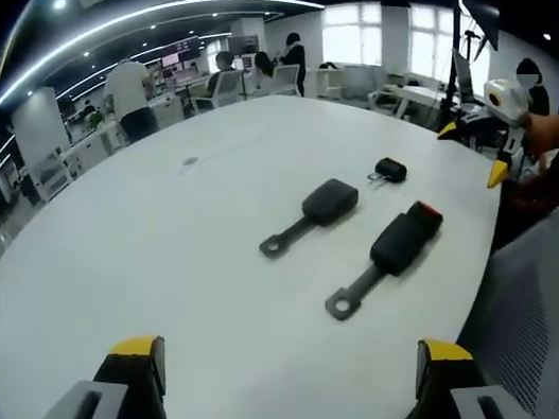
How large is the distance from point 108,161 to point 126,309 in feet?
2.307

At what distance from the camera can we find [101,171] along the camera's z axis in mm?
581

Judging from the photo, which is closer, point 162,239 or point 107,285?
point 107,285

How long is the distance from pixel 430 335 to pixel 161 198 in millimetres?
453

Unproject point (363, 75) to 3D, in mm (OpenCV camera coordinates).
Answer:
(994, -1677, 2283)

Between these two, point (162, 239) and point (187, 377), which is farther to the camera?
point (162, 239)

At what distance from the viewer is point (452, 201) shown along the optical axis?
313 mm

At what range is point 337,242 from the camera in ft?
0.873

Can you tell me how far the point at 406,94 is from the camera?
172.5 cm

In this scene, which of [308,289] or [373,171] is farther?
[373,171]

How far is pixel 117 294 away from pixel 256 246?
0.648ft

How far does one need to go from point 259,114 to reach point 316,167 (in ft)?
1.581

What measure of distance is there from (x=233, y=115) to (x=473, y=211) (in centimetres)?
82.6

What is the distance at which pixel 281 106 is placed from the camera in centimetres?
85.1

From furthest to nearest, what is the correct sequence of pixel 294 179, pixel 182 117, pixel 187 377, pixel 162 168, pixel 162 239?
1. pixel 182 117
2. pixel 162 168
3. pixel 294 179
4. pixel 162 239
5. pixel 187 377

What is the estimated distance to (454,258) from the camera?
22.3 cm

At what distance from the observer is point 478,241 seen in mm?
237

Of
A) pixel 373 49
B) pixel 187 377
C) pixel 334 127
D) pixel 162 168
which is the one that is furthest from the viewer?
pixel 373 49

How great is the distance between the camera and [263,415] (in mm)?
122

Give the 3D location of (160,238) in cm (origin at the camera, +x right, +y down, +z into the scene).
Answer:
(-17.5, 3.8, 29.6)

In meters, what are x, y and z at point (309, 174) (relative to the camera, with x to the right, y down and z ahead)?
(0.053, -0.063, 0.397)

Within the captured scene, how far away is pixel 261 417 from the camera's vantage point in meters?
0.120

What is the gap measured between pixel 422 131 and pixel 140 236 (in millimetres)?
828
